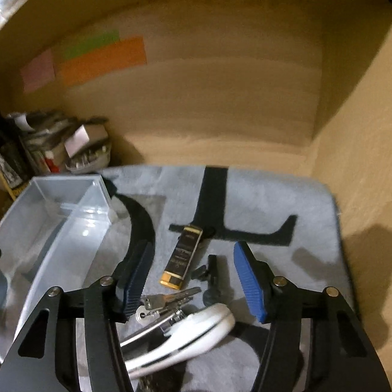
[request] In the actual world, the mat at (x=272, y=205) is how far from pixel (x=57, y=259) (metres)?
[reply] 0.334 metres
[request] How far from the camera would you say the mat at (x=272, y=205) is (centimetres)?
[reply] 26.4 centimetres
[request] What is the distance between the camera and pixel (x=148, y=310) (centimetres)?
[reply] 16.2 centimetres
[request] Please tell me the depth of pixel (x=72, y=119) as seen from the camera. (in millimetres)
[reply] 339 millimetres
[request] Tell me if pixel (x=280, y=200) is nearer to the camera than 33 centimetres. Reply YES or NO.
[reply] YES
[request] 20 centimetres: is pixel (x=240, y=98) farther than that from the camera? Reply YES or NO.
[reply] YES
